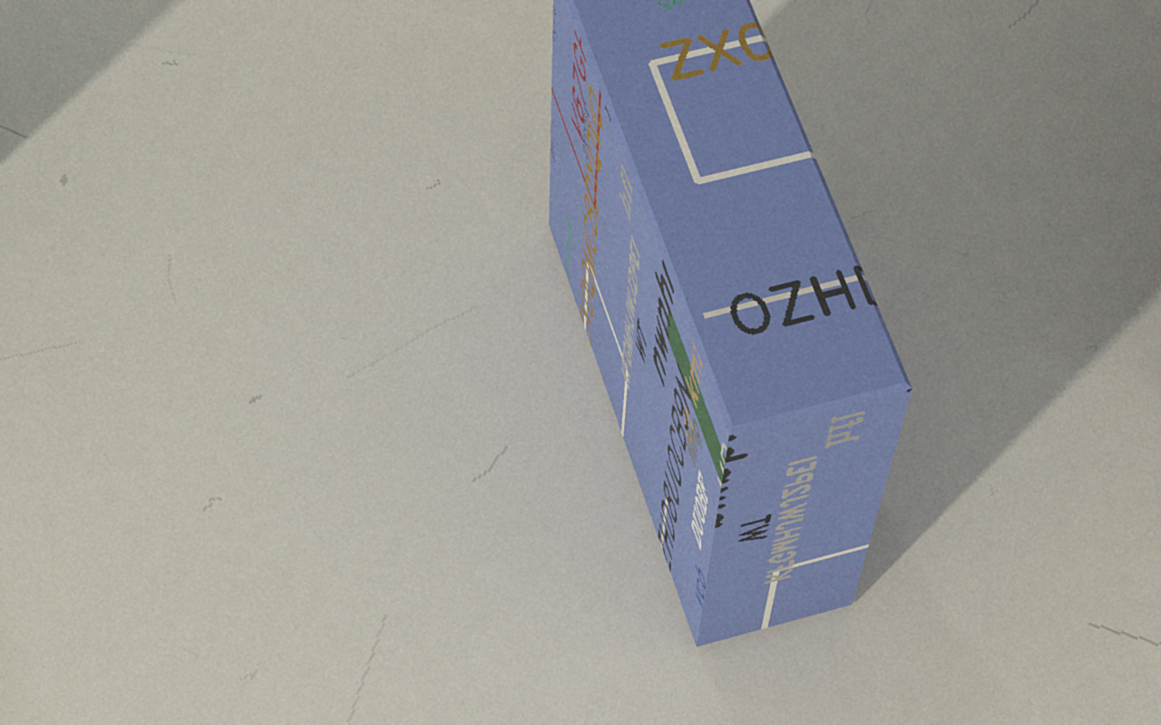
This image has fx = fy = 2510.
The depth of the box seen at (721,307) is 35 centimeters.
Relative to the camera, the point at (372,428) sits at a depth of 42 centimeters.
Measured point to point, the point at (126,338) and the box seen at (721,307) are 13 centimeters apart.
